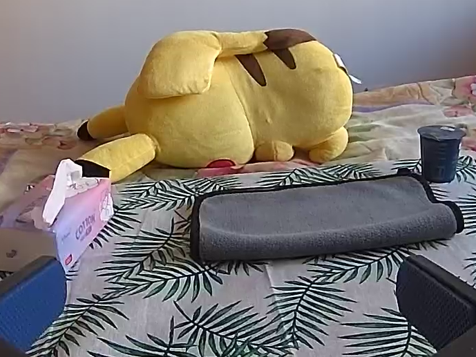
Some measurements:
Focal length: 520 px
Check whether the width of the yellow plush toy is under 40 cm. yes
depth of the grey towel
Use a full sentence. The grey towel appears at a camera distance of 53 cm.
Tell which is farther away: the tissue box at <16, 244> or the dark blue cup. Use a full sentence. Of the tissue box at <16, 244> and the dark blue cup, the more remote from the camera is the dark blue cup.
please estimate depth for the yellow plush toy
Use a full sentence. The range from the camera to the yellow plush toy is 76 cm.
